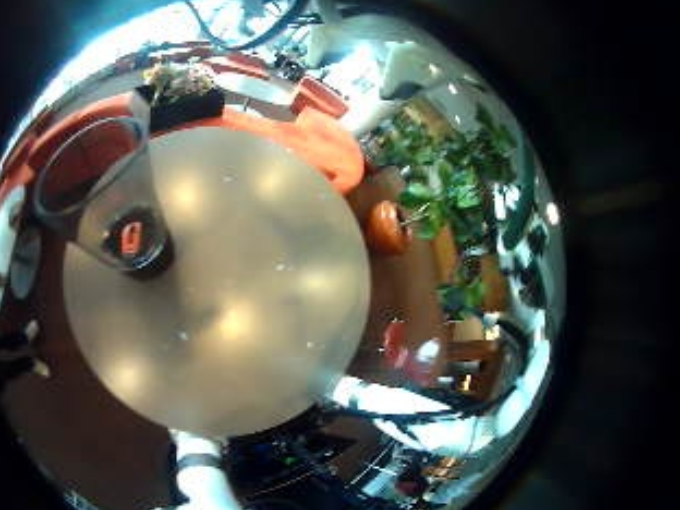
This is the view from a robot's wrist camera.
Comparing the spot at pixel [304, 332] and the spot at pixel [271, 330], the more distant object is the spot at pixel [304, 332].
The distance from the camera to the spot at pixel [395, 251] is 199.1 cm.
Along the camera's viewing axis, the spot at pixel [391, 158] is 267.1 cm out.
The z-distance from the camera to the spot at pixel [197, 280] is 22.5 cm.
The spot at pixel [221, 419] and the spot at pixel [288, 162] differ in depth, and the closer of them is the spot at pixel [221, 419].
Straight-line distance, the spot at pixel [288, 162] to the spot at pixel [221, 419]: 75.6 cm.
